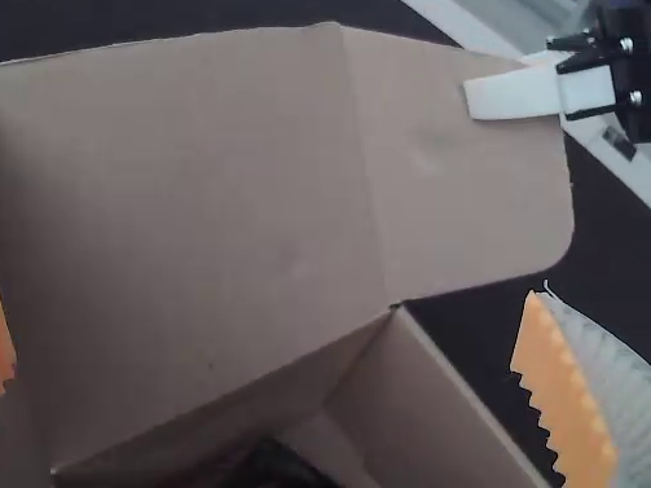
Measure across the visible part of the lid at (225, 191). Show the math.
Physical size ≈ 12.9 cm
Edge pixels: (163, 39), (295, 360)
Apparent size = √((295 - 163)² + (360 - 39)²) = 347 px
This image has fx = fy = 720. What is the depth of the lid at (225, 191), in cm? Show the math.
Distance from the camera = focal length · physical size / apparent size = 720 · 12.9 / 347 = 26.8 cm
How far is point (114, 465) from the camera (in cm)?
23.1
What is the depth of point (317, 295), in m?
0.278
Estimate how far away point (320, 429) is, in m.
0.358
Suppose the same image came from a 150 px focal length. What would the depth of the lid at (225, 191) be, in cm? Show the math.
Distance from the camera = focal length · physical size / apparent size = 150 · 12.9 / 347 = 5.6 cm
